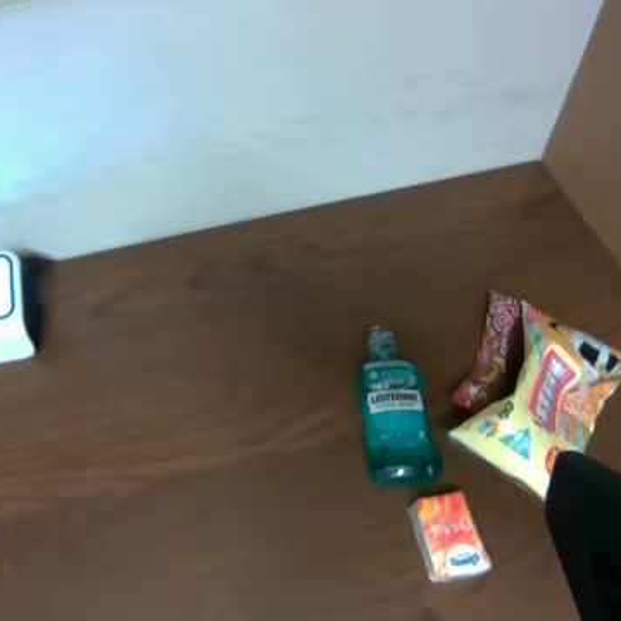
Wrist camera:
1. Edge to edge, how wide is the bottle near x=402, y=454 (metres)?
0.063
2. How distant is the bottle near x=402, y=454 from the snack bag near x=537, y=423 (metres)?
0.137
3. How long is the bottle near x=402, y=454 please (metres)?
0.179
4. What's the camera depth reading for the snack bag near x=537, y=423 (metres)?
0.560
